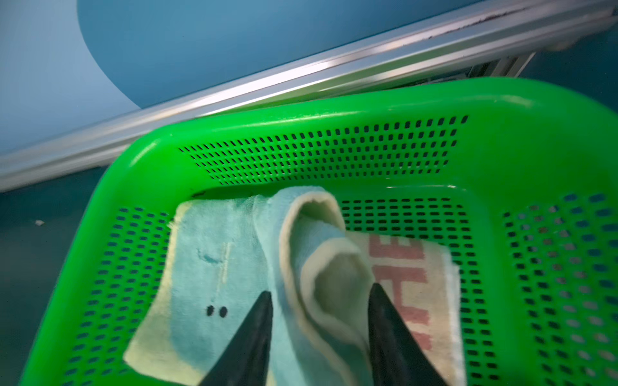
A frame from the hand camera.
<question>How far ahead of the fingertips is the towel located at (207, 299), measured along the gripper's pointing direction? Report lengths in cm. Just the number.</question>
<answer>6.8</answer>
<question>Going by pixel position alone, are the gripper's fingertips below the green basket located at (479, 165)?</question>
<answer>yes</answer>
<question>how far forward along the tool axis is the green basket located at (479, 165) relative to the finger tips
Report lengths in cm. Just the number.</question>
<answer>8.8</answer>
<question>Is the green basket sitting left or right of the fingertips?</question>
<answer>right</answer>
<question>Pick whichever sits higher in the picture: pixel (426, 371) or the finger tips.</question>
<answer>the finger tips</answer>
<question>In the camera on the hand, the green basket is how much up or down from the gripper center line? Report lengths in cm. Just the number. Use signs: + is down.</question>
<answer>-2.2</answer>
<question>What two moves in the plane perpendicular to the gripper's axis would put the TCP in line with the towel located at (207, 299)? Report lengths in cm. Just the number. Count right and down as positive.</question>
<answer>[-9.2, 9.2]</answer>
